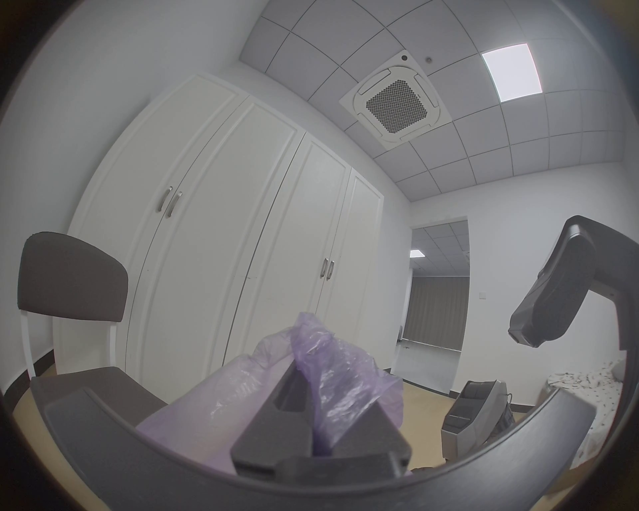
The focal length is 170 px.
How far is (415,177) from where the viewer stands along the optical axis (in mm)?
2326

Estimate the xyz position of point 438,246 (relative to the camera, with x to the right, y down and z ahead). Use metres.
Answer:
(3.194, -0.265, 4.050)

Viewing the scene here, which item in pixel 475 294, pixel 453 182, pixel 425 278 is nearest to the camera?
pixel 475 294

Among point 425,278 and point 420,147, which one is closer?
point 420,147

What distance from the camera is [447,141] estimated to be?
153.8cm

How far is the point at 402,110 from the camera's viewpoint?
1380mm

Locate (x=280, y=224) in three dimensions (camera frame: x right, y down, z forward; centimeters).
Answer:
(-18.1, -15.2, 79.5)

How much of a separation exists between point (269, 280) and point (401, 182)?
8.952ft

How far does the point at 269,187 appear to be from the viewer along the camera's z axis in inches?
30.22

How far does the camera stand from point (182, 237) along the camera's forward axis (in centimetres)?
54.6

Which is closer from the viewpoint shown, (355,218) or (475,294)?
(355,218)

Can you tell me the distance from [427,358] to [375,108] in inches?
196.79

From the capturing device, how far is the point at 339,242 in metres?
1.009

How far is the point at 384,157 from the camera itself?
2173 mm

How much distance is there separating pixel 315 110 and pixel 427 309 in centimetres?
631.2

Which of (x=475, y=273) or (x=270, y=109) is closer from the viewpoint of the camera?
(x=270, y=109)

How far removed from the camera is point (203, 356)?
1.806 feet

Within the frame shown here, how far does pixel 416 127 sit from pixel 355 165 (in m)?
0.881

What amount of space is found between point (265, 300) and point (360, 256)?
657 millimetres

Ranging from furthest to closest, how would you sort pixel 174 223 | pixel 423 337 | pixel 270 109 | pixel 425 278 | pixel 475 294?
pixel 425 278 > pixel 423 337 > pixel 475 294 > pixel 270 109 > pixel 174 223

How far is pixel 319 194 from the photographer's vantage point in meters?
0.942

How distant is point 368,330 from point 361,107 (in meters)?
2.605

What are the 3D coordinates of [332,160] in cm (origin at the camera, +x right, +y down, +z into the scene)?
(8.9, -61.9, 102.3)
